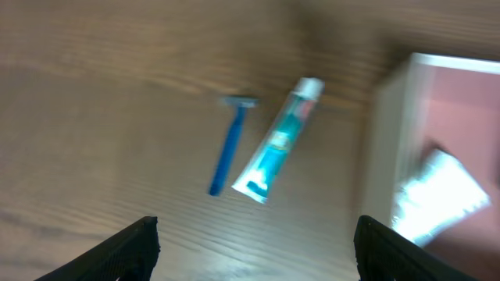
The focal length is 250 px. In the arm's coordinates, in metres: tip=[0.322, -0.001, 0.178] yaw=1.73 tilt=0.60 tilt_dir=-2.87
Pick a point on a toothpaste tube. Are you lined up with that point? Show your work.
Toothpaste tube: at (254, 182)
Spot straight below the gripper: (263, 194)
Gap right in the picture ≈ -0.010 m
Gap up in the picture ≈ 0.014 m
Picture right, in the arm's axes = (cos(yaw), sin(yaw)) = (cos(1.73), sin(1.73)) = (-0.159, 0.987)
Picture up, in the arm's axes = (-sin(yaw), cos(yaw)) = (-0.987, -0.159)
Move = gap right × picture right + gap up × picture up = -0.010 × (-0.159, 0.987) + 0.014 × (-0.987, -0.159) = (-0.012, -0.012) m
Target = tip + move = (0.322, -0.001) + (-0.012, -0.012) = (0.310, -0.013) m
Length of the move = √((-0.012)² + (-0.012)²) = 0.017 m
Lined up (within 0.02 m)? 0.017 < 0.02, so yes
